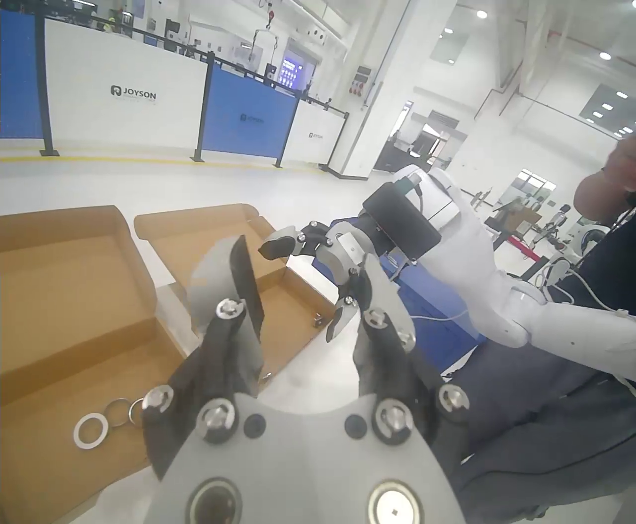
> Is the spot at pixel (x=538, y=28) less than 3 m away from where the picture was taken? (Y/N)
N
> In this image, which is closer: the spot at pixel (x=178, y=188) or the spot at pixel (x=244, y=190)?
The spot at pixel (x=178, y=188)
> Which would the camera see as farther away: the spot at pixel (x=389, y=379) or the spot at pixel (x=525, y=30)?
The spot at pixel (x=525, y=30)
